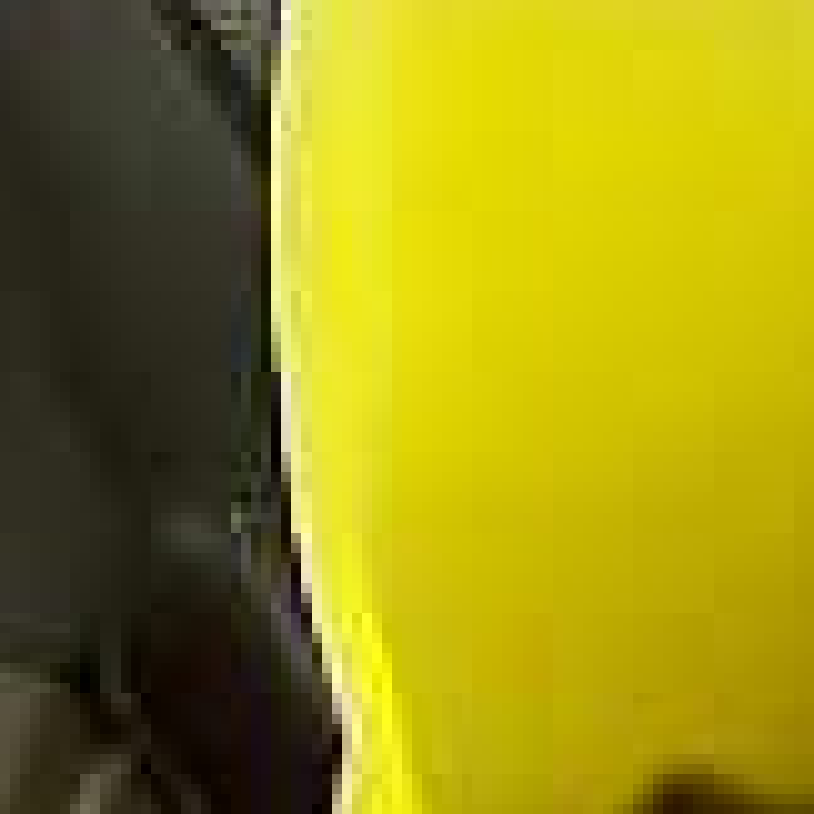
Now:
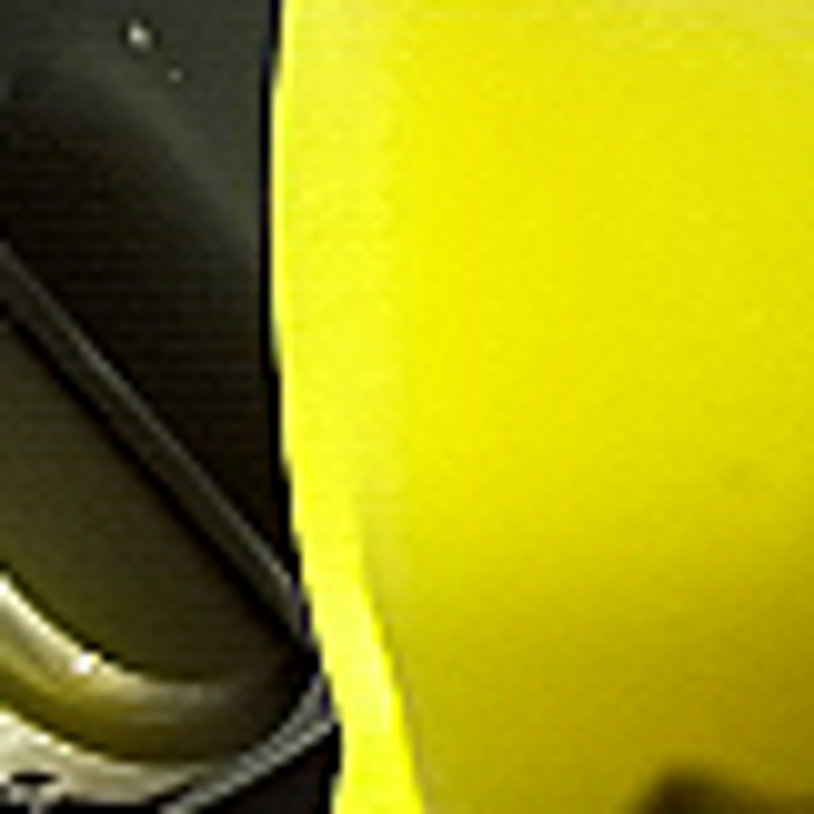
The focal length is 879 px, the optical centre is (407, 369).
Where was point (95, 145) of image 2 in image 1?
[203, 605]
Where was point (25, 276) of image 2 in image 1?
[150, 739]
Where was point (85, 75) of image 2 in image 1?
[198, 541]
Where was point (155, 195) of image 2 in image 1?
[244, 647]
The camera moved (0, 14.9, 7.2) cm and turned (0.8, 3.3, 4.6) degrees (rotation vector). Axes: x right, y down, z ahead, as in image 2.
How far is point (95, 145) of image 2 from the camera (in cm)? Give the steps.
Same point in image 1: (203, 605)
Lens distortion: small
With the camera's turn undone = (203, 605) rotated by (-0.8, -3.3, -4.6) degrees = (169, 640)
Shift in y = 640 − 145 = 495 px
Pixels from centre = 640 − 369 = 271 px
Depth = (focal length × move down − pixels from centre × move ahead) / shift = (879 × 14.9 − 271 × 7.2) / 495 = (13097.1 − 1951.2) / 495 = 11145.9 / 495 = 22.5 cm
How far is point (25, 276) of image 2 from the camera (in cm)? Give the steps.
Same point in image 1: (150, 739)
Lens distortion: small
With the camera's turn undone = (150, 739) rotated by (-0.8, -3.3, -4.6) degrees = (124, 782)
Shift in y = 782 − 276 = 506 px
Pixels from centre = 782 − 369 = 413 px
Depth = (focal length × move down − pixels from centre × move ahead) / shift = (879 × 14.9 − 413 × 7.2) / 506 = (13097.1 − 2973.6) / 506 = 10123.5 / 506 = 20.0 cm
